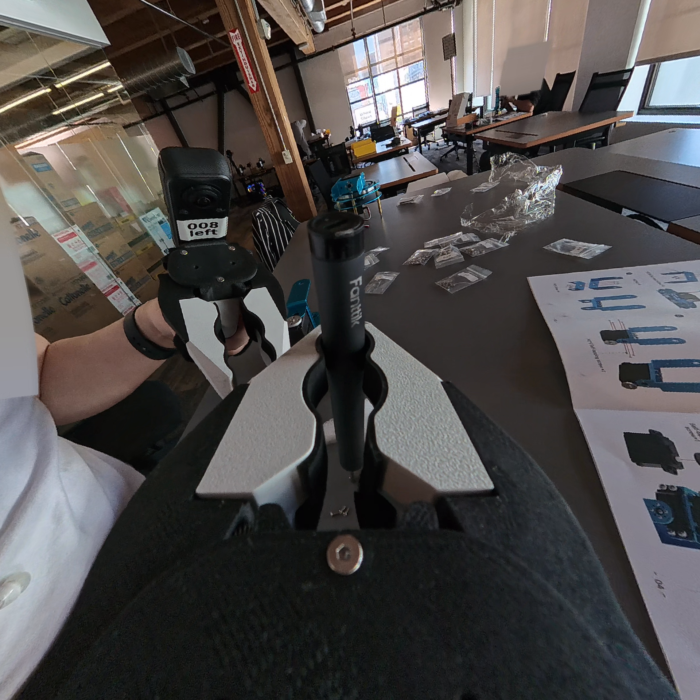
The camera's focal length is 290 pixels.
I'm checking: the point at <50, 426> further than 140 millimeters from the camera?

Yep.

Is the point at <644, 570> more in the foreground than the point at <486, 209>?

Yep.

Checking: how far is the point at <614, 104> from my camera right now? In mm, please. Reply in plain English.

Somewhere near 2388 millimeters.

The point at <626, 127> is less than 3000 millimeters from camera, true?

Nope.

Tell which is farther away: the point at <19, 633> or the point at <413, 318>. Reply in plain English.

My answer is the point at <413, 318>.

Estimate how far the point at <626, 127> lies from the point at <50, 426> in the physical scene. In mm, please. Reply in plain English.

Around 5780 millimeters.

